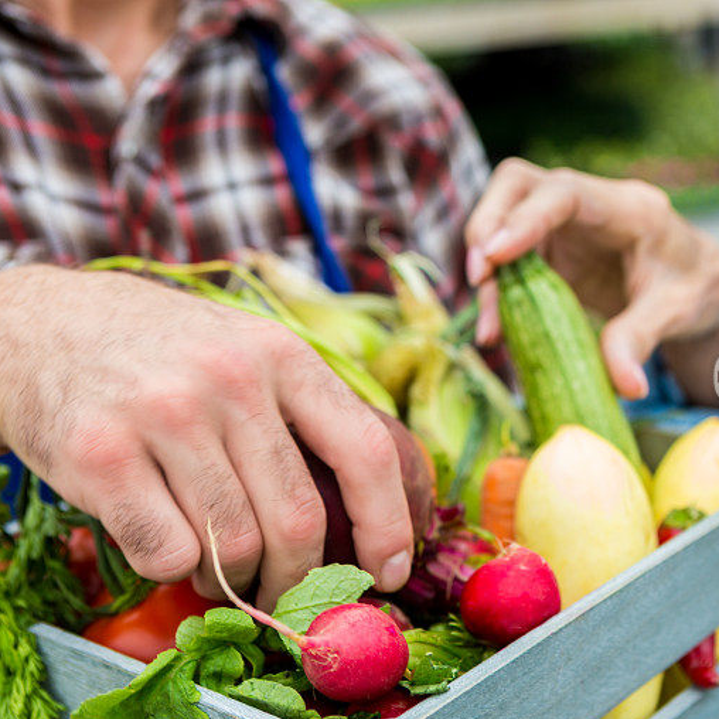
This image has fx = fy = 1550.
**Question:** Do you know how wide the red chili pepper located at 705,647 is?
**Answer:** The real width of the red chili pepper located at 705,647 is roughly 2.2 centimeters.

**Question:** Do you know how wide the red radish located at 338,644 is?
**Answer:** The real width of the red radish located at 338,644 is roughly 3.8 centimeters.

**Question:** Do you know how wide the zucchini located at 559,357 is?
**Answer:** The real width of the zucchini located at 559,357 is roughly 4.7 centimeters.

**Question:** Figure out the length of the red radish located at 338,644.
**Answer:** The longest side of the red radish located at 338,644 is approximately 8.5 centimeters.

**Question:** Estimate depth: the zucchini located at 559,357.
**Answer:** The zucchini located at 559,357 is at a depth of 84.7 centimeters.

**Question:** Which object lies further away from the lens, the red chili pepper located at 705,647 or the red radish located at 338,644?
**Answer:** Between the red chili pepper located at 705,647 and the red radish located at 338,644, the more distant from the lens is the red chili pepper.

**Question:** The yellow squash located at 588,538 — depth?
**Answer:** In camera coordinates, the yellow squash located at 588,538 has a depth of 71.6 centimeters.

